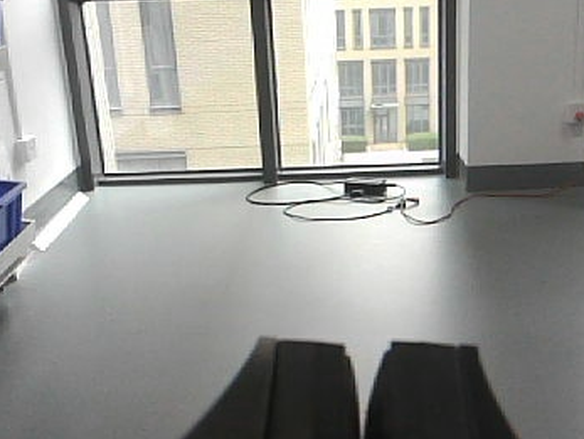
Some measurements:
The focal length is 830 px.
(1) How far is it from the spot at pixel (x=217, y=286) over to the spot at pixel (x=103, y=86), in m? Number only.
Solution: 1.55
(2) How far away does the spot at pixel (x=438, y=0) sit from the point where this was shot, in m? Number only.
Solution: 3.47
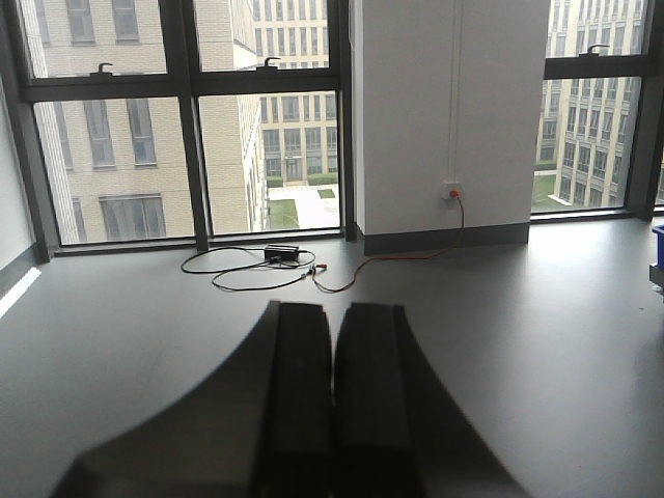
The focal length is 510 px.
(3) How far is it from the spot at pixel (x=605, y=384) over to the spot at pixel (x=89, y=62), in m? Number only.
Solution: 2.62
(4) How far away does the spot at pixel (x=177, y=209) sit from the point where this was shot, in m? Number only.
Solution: 2.80
